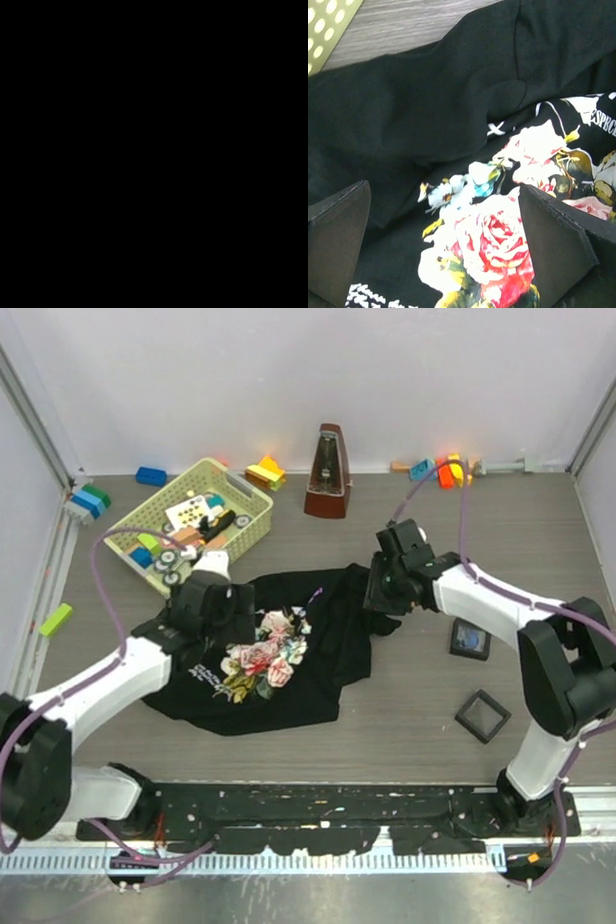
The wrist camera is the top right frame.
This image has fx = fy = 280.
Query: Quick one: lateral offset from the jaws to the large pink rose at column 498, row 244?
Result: 43mm to the right.
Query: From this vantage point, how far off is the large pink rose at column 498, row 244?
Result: About 219mm.
